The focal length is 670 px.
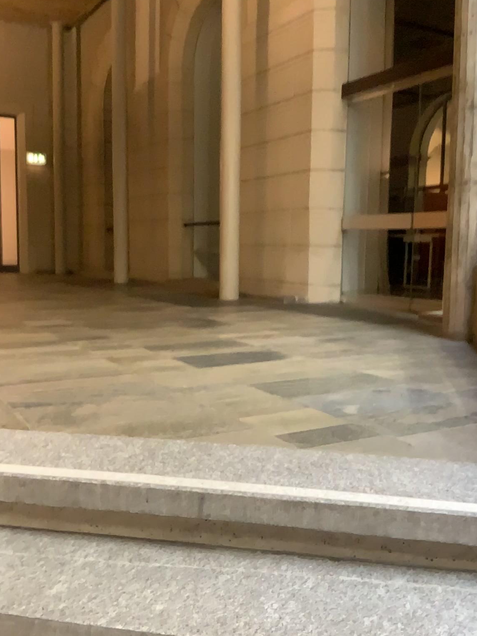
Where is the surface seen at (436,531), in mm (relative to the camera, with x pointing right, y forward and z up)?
(428, 1451, -462)

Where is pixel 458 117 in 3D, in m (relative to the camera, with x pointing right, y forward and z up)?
(1.29, 3.89, 1.18)

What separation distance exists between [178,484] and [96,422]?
0.60 metres

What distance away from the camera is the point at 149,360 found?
3169 millimetres

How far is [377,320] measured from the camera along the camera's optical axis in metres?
4.81

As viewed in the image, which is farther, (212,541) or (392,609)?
(212,541)

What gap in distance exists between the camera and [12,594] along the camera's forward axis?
136cm

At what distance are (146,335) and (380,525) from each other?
2660mm

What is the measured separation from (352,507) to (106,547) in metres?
0.57

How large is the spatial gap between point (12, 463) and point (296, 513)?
73 centimetres

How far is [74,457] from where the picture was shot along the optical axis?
1.74 metres

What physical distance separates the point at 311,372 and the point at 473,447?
111 cm

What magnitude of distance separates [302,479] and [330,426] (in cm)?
49

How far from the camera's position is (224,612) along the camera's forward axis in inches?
51.0

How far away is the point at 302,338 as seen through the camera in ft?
12.8

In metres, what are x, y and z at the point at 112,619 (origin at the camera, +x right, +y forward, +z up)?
(-0.24, 1.28, -0.57)

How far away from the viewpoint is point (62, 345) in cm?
354

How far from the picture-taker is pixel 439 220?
4.36 metres

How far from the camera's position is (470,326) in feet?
12.2
